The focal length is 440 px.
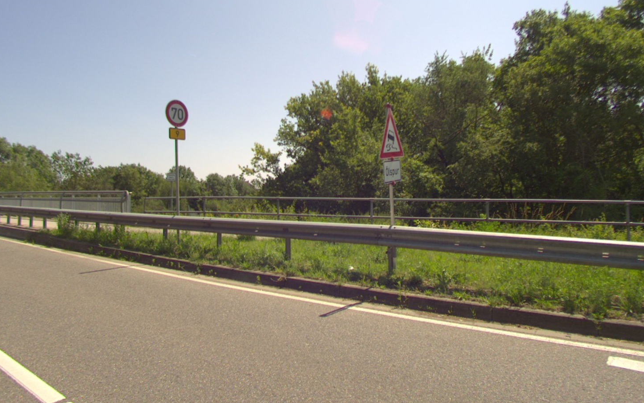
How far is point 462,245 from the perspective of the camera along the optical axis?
239 inches

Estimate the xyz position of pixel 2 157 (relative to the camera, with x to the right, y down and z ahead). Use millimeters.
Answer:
(-39752, -5343, 52307)

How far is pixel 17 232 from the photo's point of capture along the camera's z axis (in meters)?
14.2

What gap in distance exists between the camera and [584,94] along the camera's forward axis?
1947 centimetres

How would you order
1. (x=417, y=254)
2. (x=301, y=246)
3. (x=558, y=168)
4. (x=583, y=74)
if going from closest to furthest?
(x=417, y=254) < (x=301, y=246) < (x=558, y=168) < (x=583, y=74)

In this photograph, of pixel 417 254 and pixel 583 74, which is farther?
pixel 583 74

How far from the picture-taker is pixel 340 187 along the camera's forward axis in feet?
72.7

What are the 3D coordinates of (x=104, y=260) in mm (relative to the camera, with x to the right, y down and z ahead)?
(-4816, 1273, 9548)

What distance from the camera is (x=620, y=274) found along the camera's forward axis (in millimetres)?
6075

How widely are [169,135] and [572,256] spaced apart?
768 cm

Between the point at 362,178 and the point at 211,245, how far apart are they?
12.0 m

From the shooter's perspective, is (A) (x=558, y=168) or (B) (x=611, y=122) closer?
(B) (x=611, y=122)

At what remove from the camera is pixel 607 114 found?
707 inches

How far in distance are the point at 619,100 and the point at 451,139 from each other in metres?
7.27

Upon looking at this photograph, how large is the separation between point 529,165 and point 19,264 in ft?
57.8

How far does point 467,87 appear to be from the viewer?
2277 cm

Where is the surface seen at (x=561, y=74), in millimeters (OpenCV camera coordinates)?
(10467, -5426, 19935)

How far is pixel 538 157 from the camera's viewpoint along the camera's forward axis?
1859 cm

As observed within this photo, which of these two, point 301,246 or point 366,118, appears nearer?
point 301,246

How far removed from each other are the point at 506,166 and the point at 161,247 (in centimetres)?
1440

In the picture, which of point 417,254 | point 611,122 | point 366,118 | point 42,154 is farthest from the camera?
point 42,154

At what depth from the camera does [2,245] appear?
12442 mm

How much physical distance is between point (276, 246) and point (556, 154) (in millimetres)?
17148
